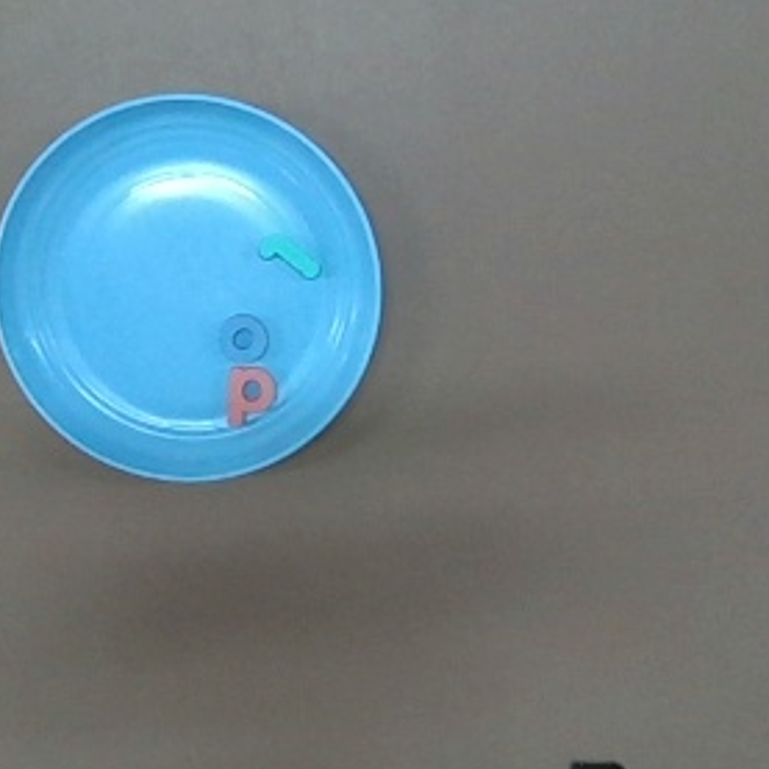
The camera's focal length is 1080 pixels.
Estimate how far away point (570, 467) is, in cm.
59.3
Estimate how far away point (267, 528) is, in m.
0.594
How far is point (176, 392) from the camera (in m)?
0.573
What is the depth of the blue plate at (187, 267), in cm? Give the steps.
Physical size ≈ 19.7 cm
Edge pixels: (187, 95), (187, 481)
Size in the image = 481 - 95 = 386 px
Depth = focal length × physical size / size in the image = 1080 × 19.7 / 386 = 55.1 cm
